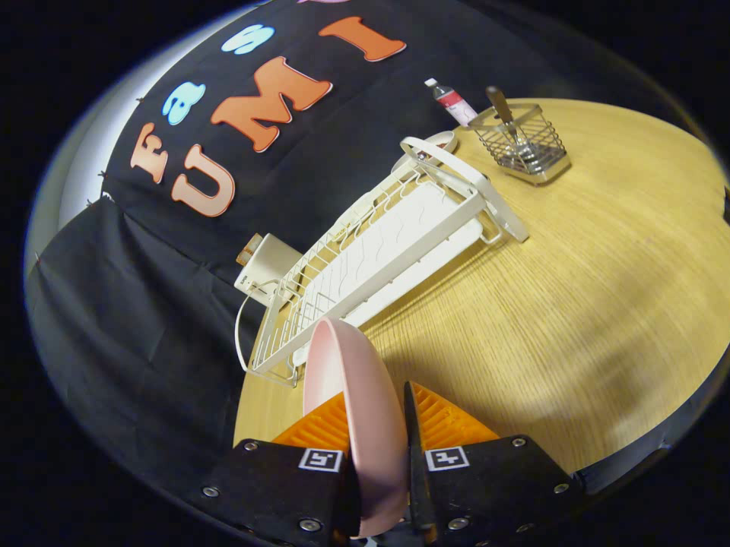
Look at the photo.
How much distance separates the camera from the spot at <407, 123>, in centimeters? Estimated at 61.2 cm.
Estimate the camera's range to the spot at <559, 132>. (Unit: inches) The depth is 10.5 in.
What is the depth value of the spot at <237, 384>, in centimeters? I'd say 80.7 cm.
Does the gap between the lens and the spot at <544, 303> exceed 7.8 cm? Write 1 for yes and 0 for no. 1
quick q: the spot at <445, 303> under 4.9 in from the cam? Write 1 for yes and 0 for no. 0
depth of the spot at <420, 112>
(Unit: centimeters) Depth: 58.1 cm.
